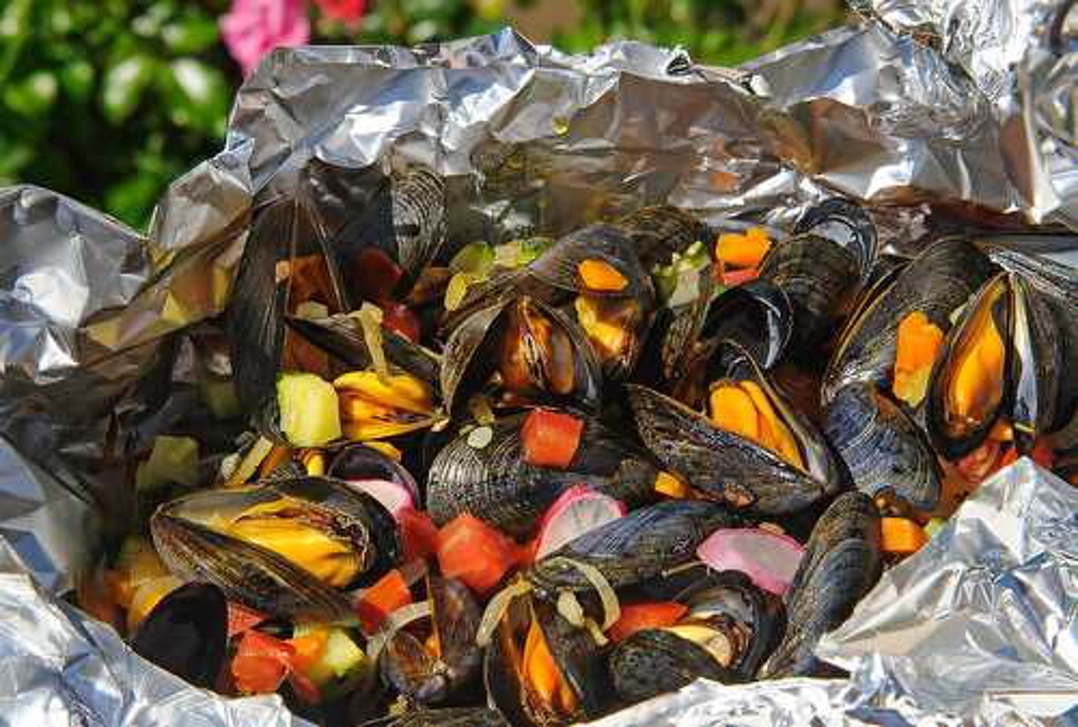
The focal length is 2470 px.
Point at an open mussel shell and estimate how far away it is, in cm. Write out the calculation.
Position in the image: (279, 544)
Edge pixels: (151, 533), (399, 551)
Apparent size = √((399 - 151)² + (551 - 533)²) = 249 px
Physical size ≈ 5.7 cm
Distance = focal length · physical size / apparent size = 2470 · 5.7 / 249 = 56.5 cm
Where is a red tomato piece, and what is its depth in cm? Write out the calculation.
Position in the image: (475, 553)
Edge pixels: (438, 533), (509, 568)
Apparent size = √((509 - 438)² + (568 - 533)²) = 79 px
Physical size ≈ 1.9 cm
Distance = focal length · physical size / apparent size = 2470 · 1.9 / 79 = 59.4 cm
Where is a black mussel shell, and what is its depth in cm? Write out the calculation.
Position in the image: (527, 482)
Edge pixels: (427, 486), (652, 464)
Apparent size = √((652 - 427)² + (486 - 464)²) = 226 px
Physical size ≈ 5.4 cm
Distance = focal length · physical size / apparent size = 2470 · 5.4 / 226 = 59.0 cm
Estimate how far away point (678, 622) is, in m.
0.554
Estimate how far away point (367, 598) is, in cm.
56.9
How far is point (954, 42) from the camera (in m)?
0.611
